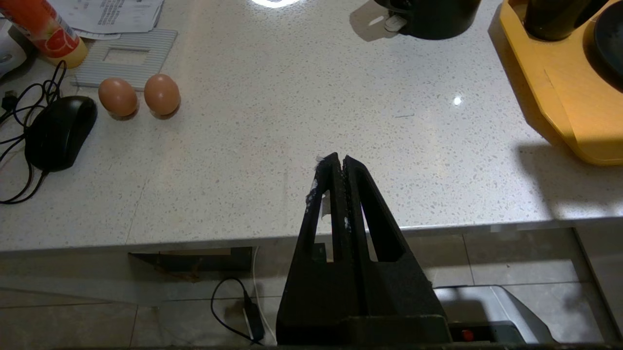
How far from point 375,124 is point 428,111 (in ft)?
0.24

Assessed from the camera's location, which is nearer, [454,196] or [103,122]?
[454,196]

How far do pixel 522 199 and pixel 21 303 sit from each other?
5.614 ft

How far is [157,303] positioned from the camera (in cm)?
116.3

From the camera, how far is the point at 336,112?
1.397ft

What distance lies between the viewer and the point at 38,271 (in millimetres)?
693

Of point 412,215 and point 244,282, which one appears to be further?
point 244,282

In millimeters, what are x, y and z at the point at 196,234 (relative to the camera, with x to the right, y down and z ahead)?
(-138, 67, 370)

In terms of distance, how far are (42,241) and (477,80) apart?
600mm

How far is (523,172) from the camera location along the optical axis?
1.204ft

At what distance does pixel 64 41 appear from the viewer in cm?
47.4

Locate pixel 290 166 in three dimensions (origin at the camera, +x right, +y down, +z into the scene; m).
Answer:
(-0.028, -0.015, 0.394)

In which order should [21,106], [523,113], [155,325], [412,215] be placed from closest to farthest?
[412,215] < [523,113] < [21,106] < [155,325]

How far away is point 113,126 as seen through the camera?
0.45m

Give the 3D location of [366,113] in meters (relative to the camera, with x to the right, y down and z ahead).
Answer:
(0.071, -0.086, 0.420)

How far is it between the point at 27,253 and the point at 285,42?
0.45m

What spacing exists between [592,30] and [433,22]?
0.22 metres

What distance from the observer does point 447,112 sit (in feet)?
1.35

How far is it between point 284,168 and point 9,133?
0.42 metres

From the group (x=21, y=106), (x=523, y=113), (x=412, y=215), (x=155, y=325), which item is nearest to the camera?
(x=412, y=215)

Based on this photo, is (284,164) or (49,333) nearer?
(284,164)

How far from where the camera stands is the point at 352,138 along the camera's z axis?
40.4cm

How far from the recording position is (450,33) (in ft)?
1.53
